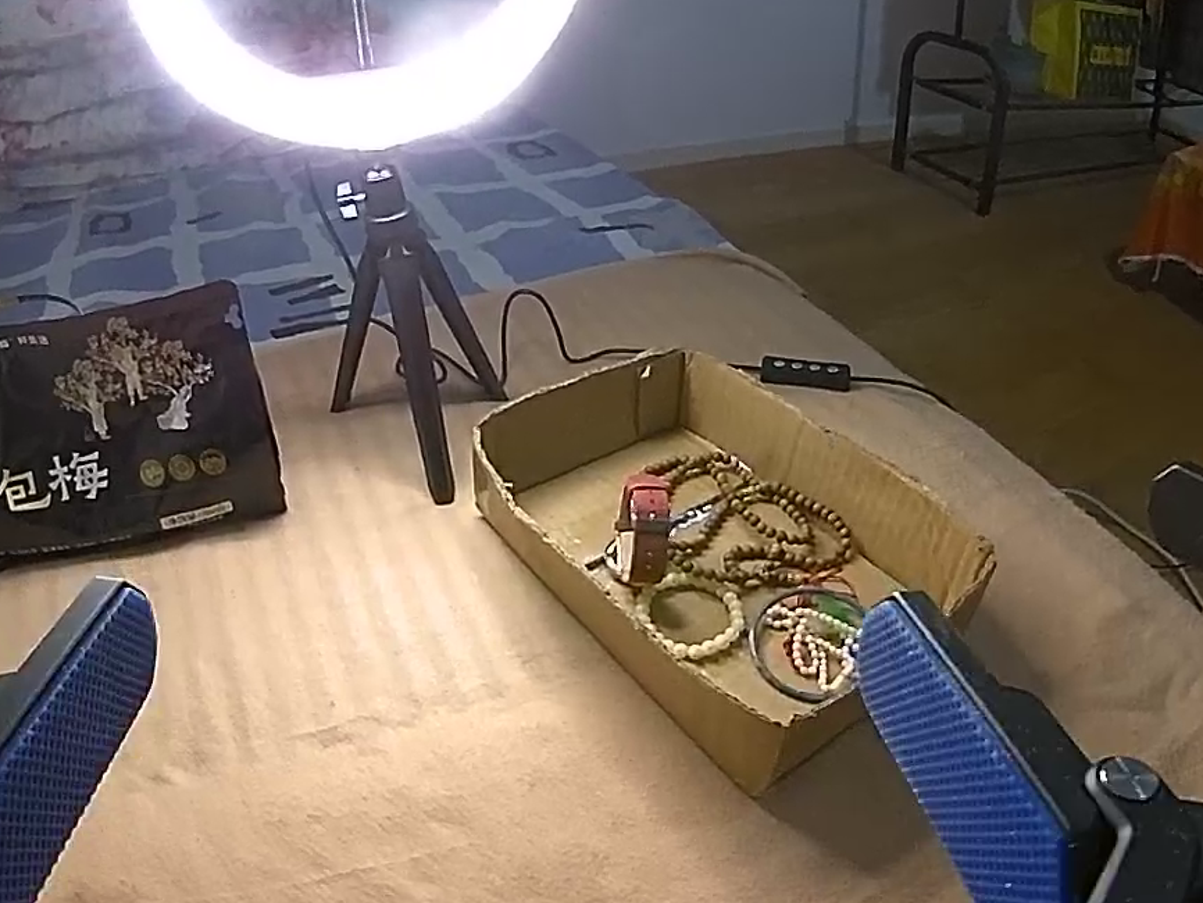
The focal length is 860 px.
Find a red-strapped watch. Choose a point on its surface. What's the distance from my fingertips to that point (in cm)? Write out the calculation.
Where the fingertips would meet: at (497, 572), depth ≈ 13.1 cm
Red-strapped watch: at (646, 525), depth ≈ 42.0 cm
Ahead = object depth - fingertip depth = 42.0 - 13.1 = 28.9 cm
Right of the fingertips ≈ 7.4 cm
Down from the fingertips ≈ 5.4 cm
Distance = √(ahead² + right² + down²) = √(28.9² + 7.4² + 5.4²) = 30.3 cm
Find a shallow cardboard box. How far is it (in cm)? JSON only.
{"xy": [928, 507], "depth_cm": 41.1}
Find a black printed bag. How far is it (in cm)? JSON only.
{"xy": [88, 431], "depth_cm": 47.4}
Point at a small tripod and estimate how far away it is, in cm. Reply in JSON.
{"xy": [385, 209], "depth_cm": 51.0}
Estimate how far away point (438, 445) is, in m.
0.541
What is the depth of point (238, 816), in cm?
33.6
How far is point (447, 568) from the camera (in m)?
0.479
